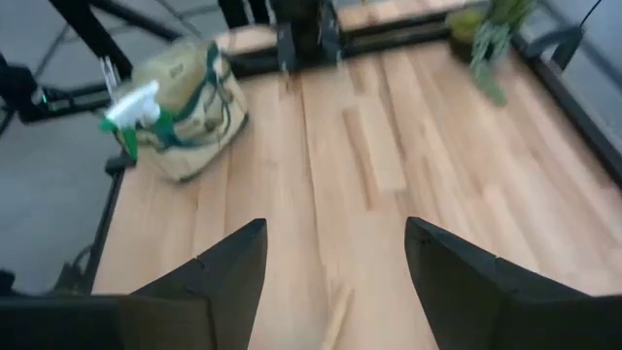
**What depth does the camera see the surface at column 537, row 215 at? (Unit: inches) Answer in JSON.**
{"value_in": 15.8}

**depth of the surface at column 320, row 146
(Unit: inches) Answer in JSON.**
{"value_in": 20.6}

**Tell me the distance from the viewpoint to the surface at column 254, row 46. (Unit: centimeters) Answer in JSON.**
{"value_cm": 68.9}

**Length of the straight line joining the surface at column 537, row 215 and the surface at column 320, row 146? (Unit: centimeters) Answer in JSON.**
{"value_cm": 31.7}

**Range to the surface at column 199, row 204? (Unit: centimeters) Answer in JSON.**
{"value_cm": 50.1}

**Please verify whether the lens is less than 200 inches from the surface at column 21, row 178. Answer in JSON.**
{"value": true}

